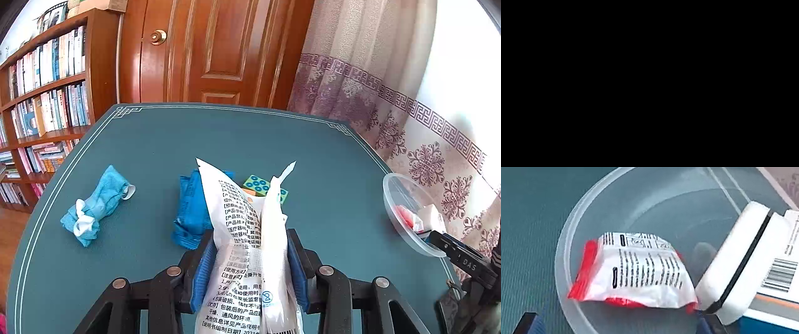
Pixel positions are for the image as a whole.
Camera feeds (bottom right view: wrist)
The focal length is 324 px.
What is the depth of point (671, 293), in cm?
17.3
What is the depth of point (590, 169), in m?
0.335
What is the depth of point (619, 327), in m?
0.186
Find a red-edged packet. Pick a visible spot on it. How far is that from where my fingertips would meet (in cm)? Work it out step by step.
Where the fingertips would meet: at (621, 323), depth ≈ 12.9 cm
Red-edged packet: at (636, 275), depth ≈ 17.1 cm
Forward = object depth - fingertip depth = 17.1 - 12.9 = 4.2 cm
Right of the fingertips ≈ 0.8 cm
Down from the fingertips ≈ -1.4 cm
Total distance = √(forward² + right² + down²) = √(4.2² + 0.8² + (-1.4)²) = 4.5 cm
